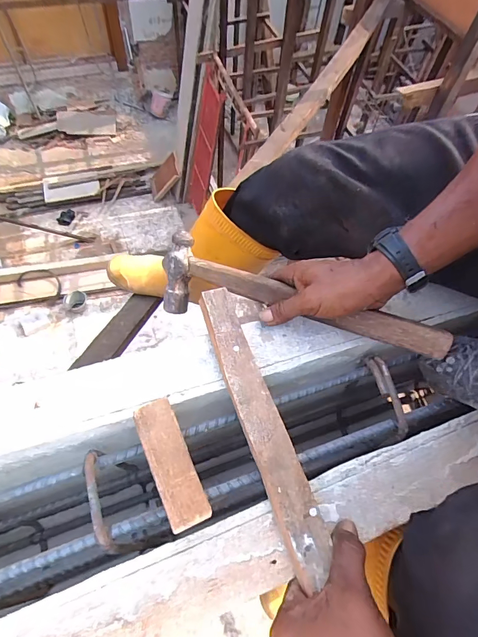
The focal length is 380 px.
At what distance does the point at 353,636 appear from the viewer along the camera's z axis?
9.54 inches

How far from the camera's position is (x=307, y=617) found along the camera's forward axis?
26.2 centimetres

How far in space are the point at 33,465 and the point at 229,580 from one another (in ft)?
0.71

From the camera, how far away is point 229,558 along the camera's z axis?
0.30 m

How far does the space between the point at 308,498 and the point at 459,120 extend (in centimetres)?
41.1

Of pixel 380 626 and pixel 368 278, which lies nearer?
pixel 380 626

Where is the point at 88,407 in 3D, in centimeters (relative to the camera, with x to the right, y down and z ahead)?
(-14.0, 8.3, 35.2)

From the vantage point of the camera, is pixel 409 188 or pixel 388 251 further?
pixel 409 188

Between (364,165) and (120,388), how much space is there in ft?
1.20

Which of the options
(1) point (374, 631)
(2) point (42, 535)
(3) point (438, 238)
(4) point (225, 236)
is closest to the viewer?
(1) point (374, 631)

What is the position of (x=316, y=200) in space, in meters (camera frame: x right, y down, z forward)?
(0.098, -0.149, 0.477)

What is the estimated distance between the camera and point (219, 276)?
43.7 cm

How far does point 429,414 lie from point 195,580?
268 mm

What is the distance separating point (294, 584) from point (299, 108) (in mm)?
1330

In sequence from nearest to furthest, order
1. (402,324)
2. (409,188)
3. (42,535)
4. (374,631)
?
(374,631)
(402,324)
(409,188)
(42,535)

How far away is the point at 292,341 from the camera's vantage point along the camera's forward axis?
16.08 inches

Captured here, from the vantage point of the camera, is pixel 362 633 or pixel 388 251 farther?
pixel 388 251

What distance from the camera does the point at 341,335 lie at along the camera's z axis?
16.27 inches

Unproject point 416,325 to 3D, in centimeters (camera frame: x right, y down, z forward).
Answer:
(17.3, 0.7, 36.9)

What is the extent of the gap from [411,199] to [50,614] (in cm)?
49.9

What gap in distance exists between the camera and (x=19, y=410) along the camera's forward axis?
35.2 centimetres

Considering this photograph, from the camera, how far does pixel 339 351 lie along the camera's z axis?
0.41 m

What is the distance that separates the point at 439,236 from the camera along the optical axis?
1.103ft
